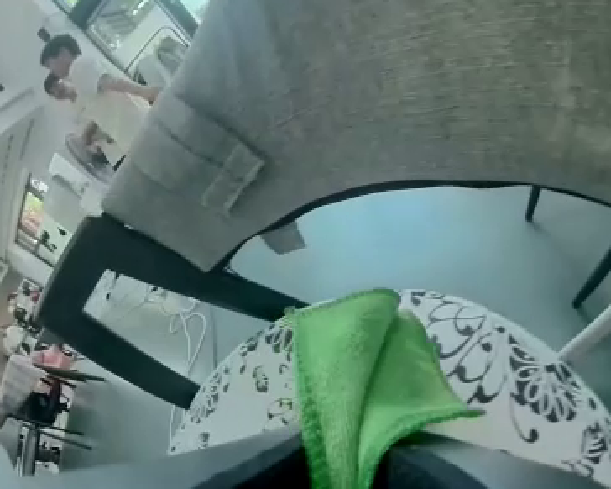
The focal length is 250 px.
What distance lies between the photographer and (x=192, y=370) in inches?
37.88

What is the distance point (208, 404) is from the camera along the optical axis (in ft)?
0.707

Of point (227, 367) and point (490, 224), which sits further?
point (490, 224)

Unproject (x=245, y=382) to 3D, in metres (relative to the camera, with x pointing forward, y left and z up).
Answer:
(0.210, 0.058, -0.124)

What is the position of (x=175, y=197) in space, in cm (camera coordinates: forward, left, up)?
(17.6, 9.1, 3.5)

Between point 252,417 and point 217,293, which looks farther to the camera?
point 217,293

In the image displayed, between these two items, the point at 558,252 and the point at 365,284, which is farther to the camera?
the point at 365,284

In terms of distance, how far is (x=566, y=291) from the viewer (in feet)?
1.357

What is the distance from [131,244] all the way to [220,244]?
74mm

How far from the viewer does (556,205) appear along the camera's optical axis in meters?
0.546

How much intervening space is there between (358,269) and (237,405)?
699mm

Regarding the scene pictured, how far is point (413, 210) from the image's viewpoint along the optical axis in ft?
2.860

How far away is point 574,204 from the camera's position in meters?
0.511

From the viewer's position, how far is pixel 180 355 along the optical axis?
1077mm

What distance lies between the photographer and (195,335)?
109.7 centimetres

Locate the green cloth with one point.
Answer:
[355,395]

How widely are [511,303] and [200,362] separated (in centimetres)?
112.3

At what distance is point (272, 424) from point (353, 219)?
0.931m
